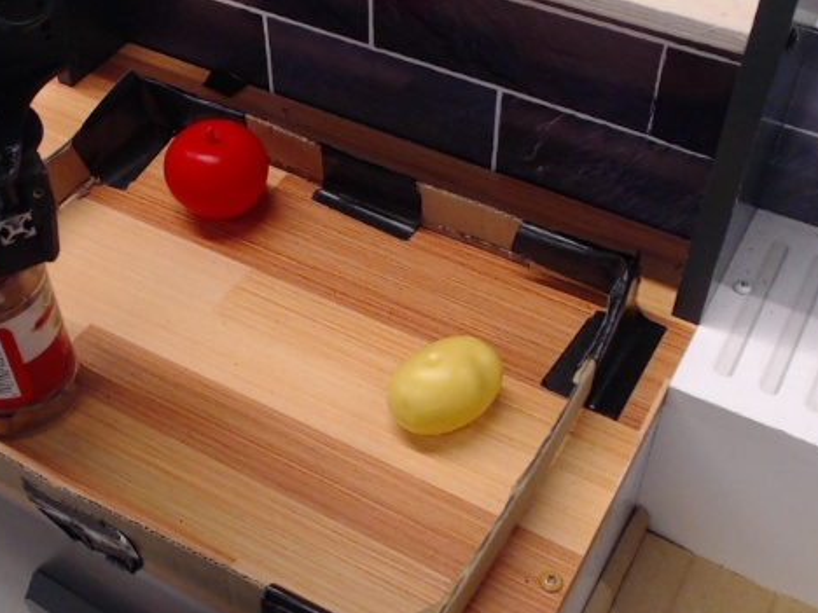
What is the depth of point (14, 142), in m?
0.31
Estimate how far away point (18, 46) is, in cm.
31.7
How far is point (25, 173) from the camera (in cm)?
31.9
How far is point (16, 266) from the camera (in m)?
0.36
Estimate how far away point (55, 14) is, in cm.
31.6
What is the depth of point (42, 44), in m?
0.32
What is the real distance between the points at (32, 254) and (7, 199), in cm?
4.7
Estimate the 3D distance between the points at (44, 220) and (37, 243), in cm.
2.2
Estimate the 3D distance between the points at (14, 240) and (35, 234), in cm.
0.7
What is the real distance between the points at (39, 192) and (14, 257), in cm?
3.8
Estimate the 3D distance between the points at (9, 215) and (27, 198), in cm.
1.1
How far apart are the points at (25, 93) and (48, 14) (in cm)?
2.4
